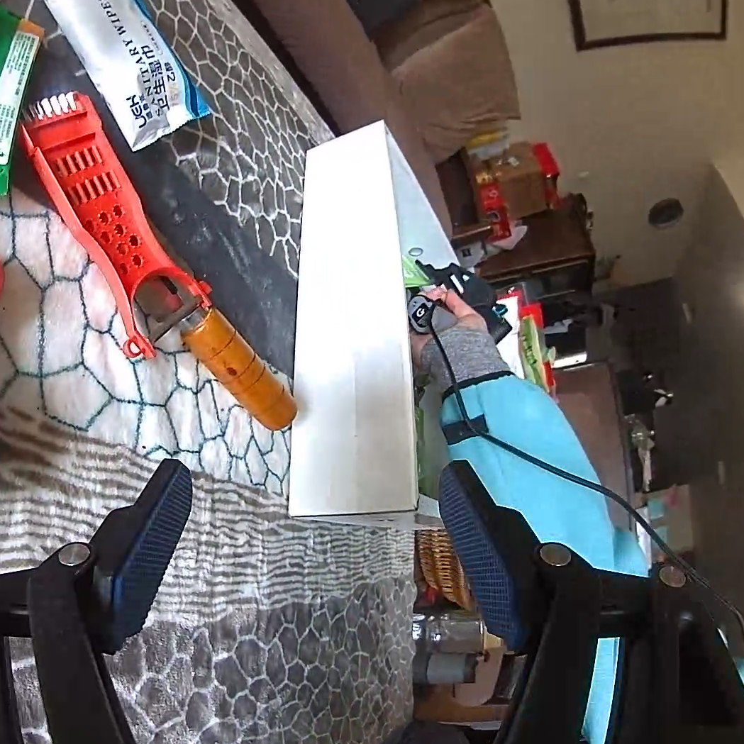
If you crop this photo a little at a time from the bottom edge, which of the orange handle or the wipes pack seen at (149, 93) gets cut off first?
The orange handle.
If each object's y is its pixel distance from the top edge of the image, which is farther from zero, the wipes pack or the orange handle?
The orange handle.
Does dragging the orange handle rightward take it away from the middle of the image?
No.
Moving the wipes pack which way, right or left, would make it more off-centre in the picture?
Left.
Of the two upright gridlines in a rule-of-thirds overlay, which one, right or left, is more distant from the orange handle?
Right.
